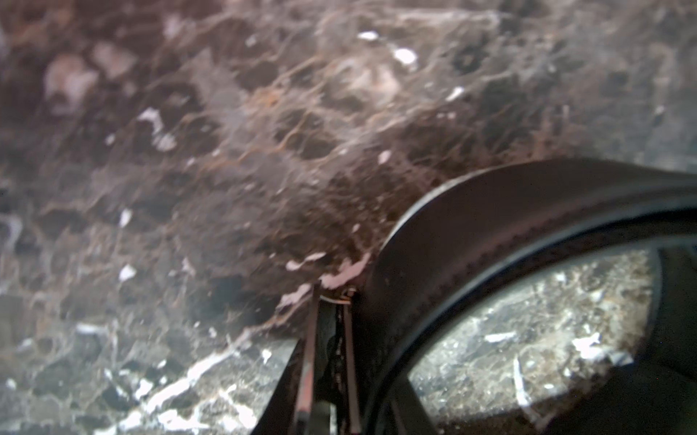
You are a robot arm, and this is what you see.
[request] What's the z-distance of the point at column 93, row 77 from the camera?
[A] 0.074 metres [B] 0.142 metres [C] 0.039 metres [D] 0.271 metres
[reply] [A]
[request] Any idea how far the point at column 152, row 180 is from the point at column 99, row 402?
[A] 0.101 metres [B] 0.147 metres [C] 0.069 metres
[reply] [A]
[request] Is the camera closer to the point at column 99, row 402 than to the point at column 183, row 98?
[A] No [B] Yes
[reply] [A]
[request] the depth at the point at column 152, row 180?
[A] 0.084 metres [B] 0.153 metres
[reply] [A]
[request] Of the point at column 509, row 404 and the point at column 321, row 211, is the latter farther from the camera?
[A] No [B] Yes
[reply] [A]
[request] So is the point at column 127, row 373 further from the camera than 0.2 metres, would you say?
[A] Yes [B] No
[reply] [B]
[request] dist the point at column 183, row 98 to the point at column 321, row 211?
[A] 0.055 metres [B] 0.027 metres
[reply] [A]
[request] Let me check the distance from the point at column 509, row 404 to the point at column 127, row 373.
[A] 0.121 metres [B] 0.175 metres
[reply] [B]
